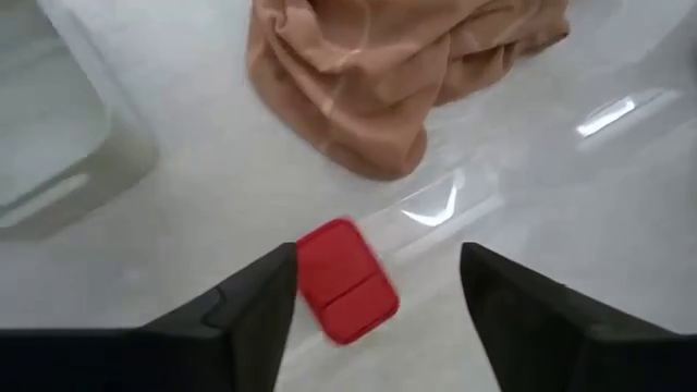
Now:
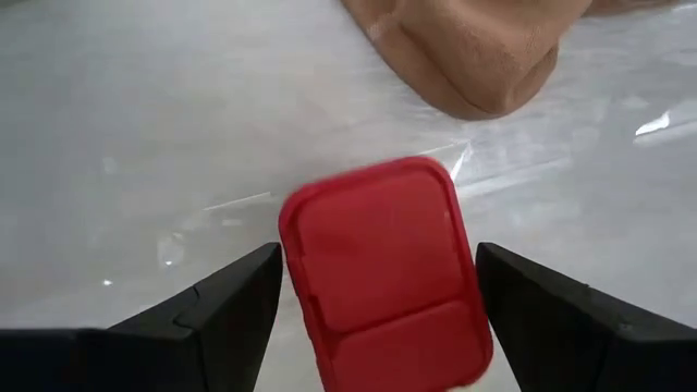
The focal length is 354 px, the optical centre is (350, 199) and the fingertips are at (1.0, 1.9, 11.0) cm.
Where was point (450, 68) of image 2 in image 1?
[367, 158]
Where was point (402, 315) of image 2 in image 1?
[353, 287]
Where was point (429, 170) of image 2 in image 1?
[345, 223]
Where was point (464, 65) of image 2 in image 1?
[374, 155]
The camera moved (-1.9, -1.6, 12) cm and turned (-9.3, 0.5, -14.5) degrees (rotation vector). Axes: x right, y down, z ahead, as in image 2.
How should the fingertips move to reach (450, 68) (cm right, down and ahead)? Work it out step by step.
Match in image 1: (367, 158)
Lens distortion: small
Without the rotation = (367, 158) rotated by (9.3, -0.5, 14.5) degrees = (382, 104)
Parallax in x = 382 - 450 = -68 px
Pixels from centre = 382 - 350 = 32 px
Depth = (focal length * move right - pixels from centre * move ahead) / parallax = (354 * (-1.9) - 32 * 12) / (-68) = (-672.6 - 384) / (-68) = -1056.6 / (-68) = 15.5 cm
Right of the camera = (x - centre x) * depth / focal length = (450 - 350) * 15.5 / 354 = 4.4 cm
Down from the camera = (y - centre y) * depth / focal length = (68 - 199) * 15.5 / 354 = -5.7 cm
Offset = (right, down, depth) - fingertips = (4.4, -5.7, 15.5) - (1.0, 1.9, 11.0) = (3.4, -7.6, 4.5) cm
Between the fingers? no
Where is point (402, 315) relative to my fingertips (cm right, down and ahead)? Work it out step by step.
Match in image 1: (353, 287)
Lens distortion: small
Without the rotation = (353, 287) rotated by (9.3, -0.5, 14.5) degrees = (335, 226)
Parallax in y = 226 - 315 = -89 px
Pixels from centre = 226 - 199 = 27 px
Depth = (focal length * move down - pixels from centre * move ahead) / parallax = (354 * (-1.6) - 27 * 12) / (-89) = (-566.4 - 324) / (-89) = -890.4 / (-89) = 10.0 cm
Right of the camera = (x - centre x) * depth / focal length = (402 - 350) * 10.0 / 354 = 1.5 cm
Down from the camera = (y - centre y) * depth / focal length = (315 - 199) * 10.0 / 354 = 3.3 cm
Offset = (right, down, depth) - fingertips = (1.5, 3.3, 10.0) - (1.0, 1.9, 11.0) = (0.5, 1.4, -1.0) cm
Between the fingers? yes
